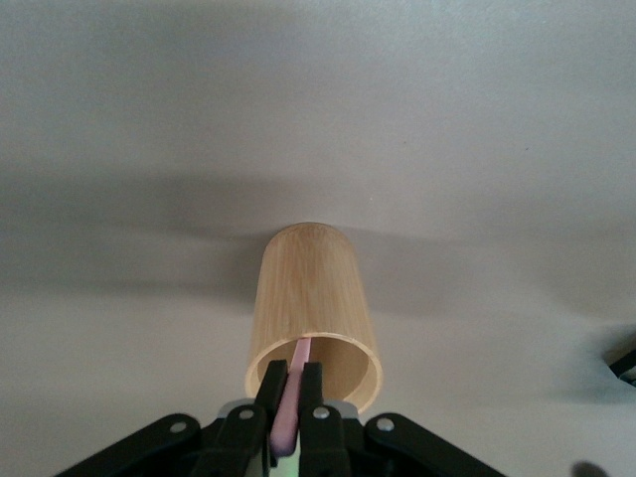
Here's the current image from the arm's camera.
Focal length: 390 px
**Question:** Estimate depth: the chopstick at pixel (287, 407).
**Answer:** 13.1 centimeters

**Question:** What's the distance to the brown cup at pixel (309, 297) from the camera position?
**Answer:** 22.5 centimeters

**Question:** I'd like the distance from the camera to the spot at pixel (416, 58).
**Answer:** 23.9 centimeters

**Question:** For this image, determine the depth of the spot at pixel (88, 347).
**Answer:** 37.7 centimeters

**Question:** From the camera, how far is the spot at pixel (119, 390)?
**Answer:** 41.6 centimeters

